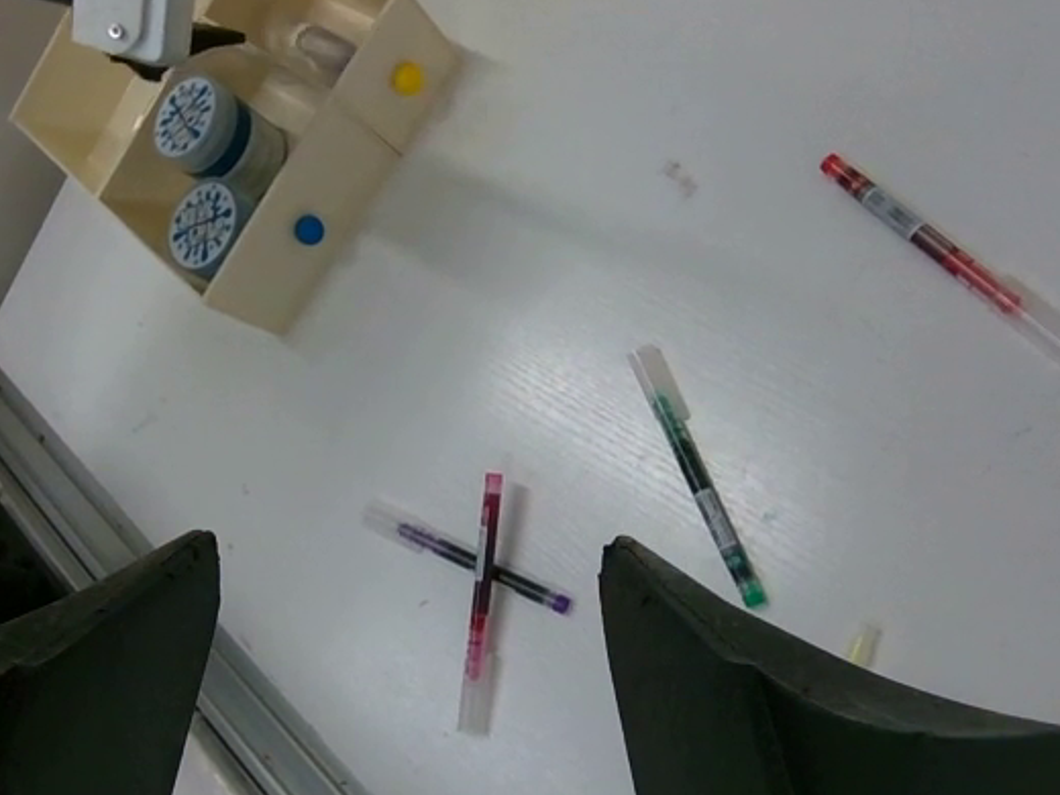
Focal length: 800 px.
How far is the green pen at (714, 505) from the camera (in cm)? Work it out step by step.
Actual size: about 14.1 cm
Edge pixels: (642, 349), (761, 604)
Size in pixels = sqrt((761 - 642)^2 + (604 - 349)^2) = 281 px
Depth = focal length * actual size / size in pixels = 800 * 14.1 / 281 = 40.1 cm
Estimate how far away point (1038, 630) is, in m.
0.316
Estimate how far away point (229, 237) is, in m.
0.499
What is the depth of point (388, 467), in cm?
49.4
